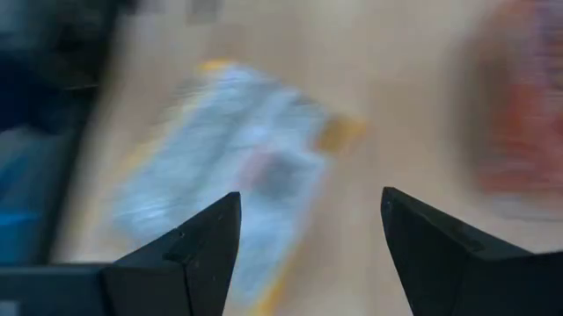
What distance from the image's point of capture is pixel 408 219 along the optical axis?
0.09 meters

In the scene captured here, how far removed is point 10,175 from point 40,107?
0.04m

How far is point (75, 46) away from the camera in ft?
0.59

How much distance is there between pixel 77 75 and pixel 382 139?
20.3cm

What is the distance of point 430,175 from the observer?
0.18 metres

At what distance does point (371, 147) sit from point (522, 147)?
4.00 inches

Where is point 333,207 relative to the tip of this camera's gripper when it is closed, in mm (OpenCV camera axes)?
(21, 12, 62)

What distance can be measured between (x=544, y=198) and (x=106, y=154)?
281 mm

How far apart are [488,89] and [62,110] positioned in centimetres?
29.8

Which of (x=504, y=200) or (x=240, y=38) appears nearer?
(x=504, y=200)

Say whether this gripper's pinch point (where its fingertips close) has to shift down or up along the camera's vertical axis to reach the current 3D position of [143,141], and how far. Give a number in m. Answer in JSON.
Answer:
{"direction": "up", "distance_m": 0.028}

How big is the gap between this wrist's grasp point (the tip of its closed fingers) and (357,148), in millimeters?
92

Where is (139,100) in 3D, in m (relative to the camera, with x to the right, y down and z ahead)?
(-0.100, -0.040, 0.200)

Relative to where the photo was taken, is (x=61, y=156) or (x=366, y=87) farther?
(x=366, y=87)

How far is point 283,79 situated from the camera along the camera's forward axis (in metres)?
0.21

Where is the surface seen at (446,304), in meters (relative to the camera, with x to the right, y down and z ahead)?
(0.041, 0.037, 0.071)

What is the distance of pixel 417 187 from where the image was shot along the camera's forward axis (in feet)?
0.58

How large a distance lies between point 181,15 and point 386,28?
0.535ft

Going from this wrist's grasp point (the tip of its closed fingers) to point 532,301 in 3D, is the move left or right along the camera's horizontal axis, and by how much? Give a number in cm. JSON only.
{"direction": "right", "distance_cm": 3.3}

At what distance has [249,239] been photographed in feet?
0.54

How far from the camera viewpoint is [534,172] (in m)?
0.18

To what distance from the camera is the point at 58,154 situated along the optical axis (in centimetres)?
17.5

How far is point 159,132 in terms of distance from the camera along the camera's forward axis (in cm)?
18.5

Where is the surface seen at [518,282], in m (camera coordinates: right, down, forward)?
(0.043, 0.023, 0.051)

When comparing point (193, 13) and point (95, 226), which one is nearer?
point (95, 226)
